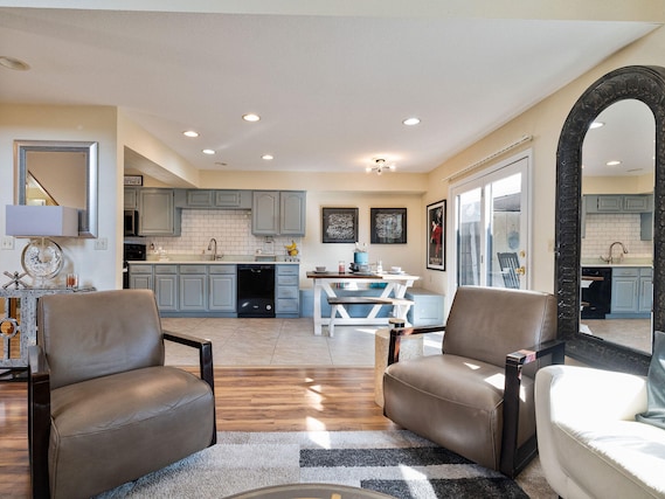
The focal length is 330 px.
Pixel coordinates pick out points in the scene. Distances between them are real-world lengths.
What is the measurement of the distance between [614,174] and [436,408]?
6.21 ft

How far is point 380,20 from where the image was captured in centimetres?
188

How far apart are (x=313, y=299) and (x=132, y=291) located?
3.16 m

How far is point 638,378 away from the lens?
154 cm

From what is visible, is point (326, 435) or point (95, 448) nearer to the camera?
point (95, 448)

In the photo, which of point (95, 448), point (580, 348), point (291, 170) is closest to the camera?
point (95, 448)

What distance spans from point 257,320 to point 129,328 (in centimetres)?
331

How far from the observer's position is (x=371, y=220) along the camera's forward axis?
612cm

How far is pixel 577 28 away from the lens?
1994 millimetres

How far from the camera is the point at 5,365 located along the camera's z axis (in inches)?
104

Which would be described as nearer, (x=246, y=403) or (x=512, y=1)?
(x=512, y=1)

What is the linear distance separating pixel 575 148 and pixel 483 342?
157cm

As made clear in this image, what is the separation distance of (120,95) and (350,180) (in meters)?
3.60

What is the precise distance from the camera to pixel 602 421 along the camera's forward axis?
1.43 m

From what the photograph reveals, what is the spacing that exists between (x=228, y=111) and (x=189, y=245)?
11.2 feet

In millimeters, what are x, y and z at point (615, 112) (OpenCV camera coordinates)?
(1806, -876, 2220)

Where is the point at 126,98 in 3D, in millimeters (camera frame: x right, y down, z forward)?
(-1795, -1311, 2801)

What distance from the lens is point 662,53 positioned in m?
1.97

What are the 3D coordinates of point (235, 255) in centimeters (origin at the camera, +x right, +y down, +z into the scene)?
(-177, 11, 594)

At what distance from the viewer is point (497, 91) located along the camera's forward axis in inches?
108

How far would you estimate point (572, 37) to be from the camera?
6.81ft

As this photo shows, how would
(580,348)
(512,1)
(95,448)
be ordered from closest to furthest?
1. (95,448)
2. (512,1)
3. (580,348)

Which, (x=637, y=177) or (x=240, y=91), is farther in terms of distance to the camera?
(x=240, y=91)
